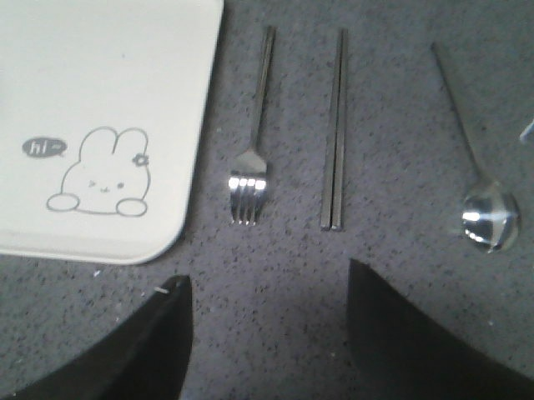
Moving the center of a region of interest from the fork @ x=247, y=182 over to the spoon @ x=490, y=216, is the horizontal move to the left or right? right
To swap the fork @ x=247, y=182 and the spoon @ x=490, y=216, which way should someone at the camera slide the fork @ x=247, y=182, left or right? right
